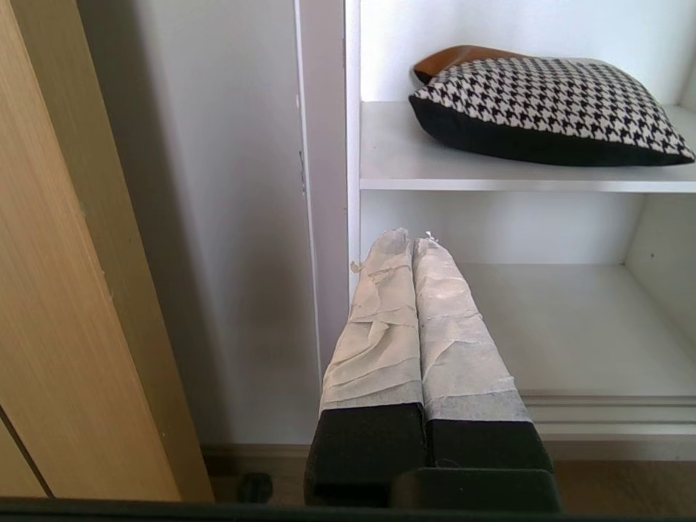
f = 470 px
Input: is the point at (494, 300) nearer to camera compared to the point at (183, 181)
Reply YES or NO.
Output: NO
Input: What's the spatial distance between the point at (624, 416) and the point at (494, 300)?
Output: 15.1 inches
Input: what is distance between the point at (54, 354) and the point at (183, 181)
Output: 11.1 inches
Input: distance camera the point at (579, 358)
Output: 39.3 inches
